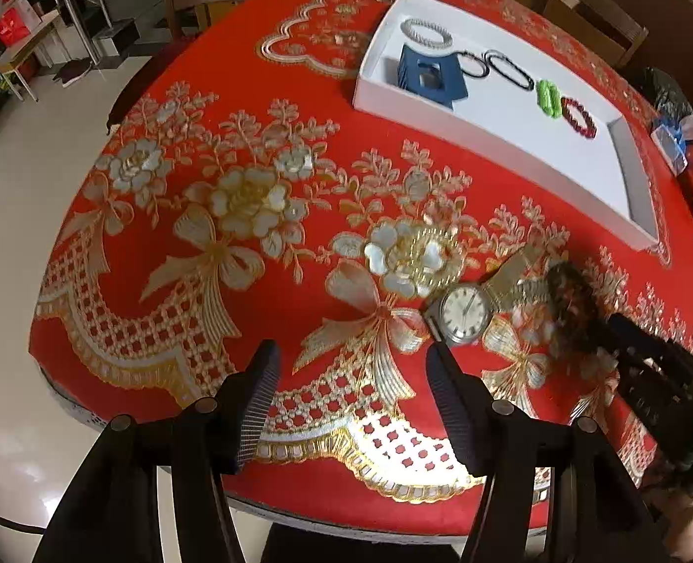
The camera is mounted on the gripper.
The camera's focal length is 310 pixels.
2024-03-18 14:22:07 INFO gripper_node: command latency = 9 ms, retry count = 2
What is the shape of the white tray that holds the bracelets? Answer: It is rectangular.
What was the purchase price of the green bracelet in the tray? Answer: The purchase price of the green bracelet cannot be determined from the photo.
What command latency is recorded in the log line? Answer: The latency is 9 ms.
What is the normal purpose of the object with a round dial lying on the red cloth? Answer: It is normally worn on the wrist to tell the time.
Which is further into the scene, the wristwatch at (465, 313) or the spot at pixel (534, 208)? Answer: The spot at pixel (534, 208)
